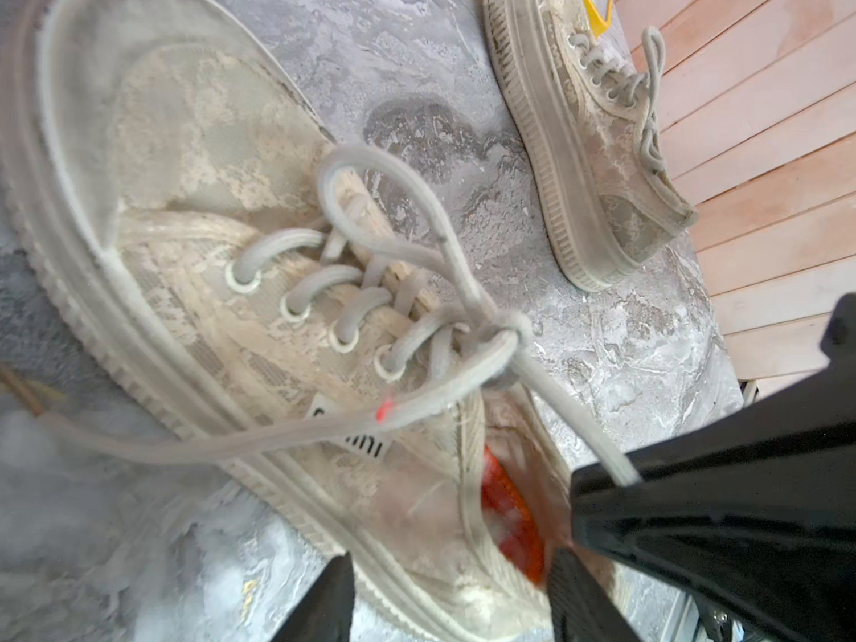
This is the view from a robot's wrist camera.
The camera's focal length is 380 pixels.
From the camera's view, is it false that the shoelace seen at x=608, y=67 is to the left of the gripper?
yes

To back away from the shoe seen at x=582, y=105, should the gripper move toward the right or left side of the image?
left

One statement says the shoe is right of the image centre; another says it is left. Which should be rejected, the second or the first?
the second

